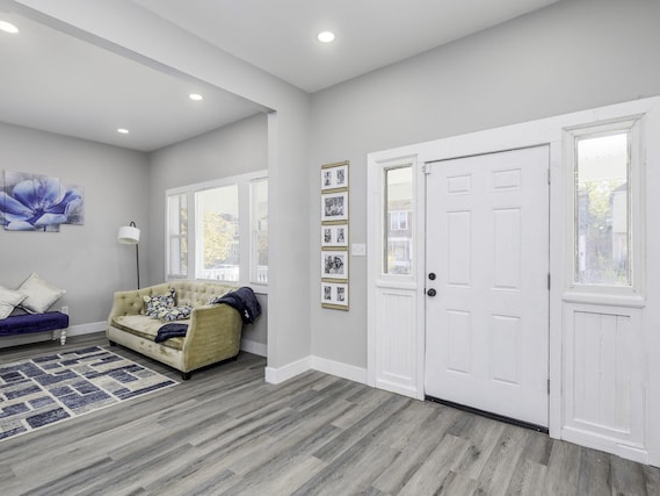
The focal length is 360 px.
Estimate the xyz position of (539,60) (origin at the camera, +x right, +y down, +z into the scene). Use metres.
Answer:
(1.51, -1.35, 2.59)

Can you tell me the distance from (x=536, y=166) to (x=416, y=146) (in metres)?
0.96

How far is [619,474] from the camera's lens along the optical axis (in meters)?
2.13

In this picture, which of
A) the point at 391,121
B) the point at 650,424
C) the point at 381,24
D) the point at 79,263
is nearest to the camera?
the point at 650,424

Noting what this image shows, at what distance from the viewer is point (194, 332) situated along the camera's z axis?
12.1ft

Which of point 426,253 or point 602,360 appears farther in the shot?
point 426,253

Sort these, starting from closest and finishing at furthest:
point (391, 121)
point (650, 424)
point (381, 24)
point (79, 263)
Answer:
1. point (650, 424)
2. point (381, 24)
3. point (391, 121)
4. point (79, 263)

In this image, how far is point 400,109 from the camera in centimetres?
327

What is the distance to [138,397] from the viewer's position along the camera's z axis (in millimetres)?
3215

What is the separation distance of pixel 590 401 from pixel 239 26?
12.1 feet

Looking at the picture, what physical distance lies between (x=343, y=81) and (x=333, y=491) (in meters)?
3.48

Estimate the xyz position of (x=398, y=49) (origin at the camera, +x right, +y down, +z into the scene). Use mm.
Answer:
(587, -1709, 3070)

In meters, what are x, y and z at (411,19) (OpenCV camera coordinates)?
(0.61, -1.71, 2.67)

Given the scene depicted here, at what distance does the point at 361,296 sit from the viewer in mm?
3539

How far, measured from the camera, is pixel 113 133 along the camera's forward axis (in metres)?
5.25

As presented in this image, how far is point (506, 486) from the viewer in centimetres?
203

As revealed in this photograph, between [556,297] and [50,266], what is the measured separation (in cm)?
637

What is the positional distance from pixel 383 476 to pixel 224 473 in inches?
37.5

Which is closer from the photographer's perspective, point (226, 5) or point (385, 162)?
point (226, 5)

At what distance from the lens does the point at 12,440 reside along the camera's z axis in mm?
2494

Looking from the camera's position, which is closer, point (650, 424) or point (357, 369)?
point (650, 424)

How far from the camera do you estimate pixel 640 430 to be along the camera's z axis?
88.9 inches

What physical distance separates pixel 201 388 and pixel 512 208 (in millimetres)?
3185
